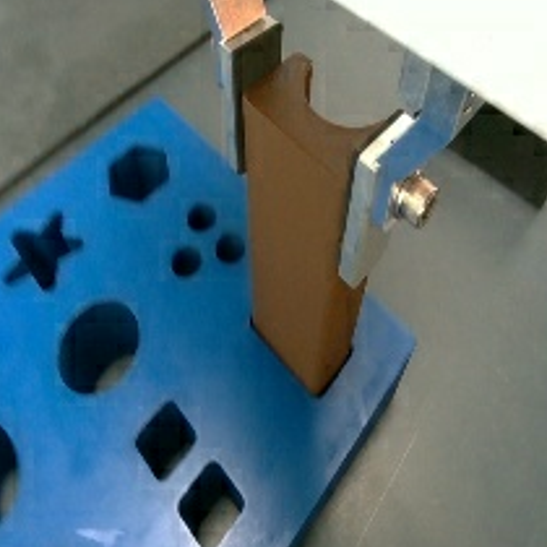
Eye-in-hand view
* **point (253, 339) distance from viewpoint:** 9 in.
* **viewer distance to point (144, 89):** 15 in.
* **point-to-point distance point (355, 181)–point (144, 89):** 13 in.
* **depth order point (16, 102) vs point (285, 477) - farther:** Point (16, 102).
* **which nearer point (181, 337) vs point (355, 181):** Point (355, 181).
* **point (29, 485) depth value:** 7 in.
